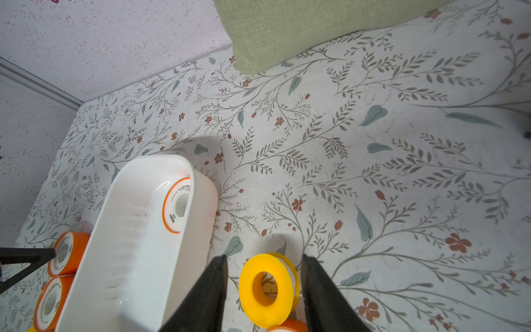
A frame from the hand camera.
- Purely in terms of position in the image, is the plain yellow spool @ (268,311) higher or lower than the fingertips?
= lower
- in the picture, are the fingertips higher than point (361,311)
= yes
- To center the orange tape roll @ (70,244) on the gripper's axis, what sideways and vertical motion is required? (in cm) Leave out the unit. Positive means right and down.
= [-35.6, 19.2]
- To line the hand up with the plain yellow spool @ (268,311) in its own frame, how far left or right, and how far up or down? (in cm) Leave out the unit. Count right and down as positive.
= [0.4, 10.7]
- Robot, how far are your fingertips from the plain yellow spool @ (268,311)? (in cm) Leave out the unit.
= 11.3
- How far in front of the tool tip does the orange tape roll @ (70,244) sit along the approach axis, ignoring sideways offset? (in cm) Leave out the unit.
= 17.7
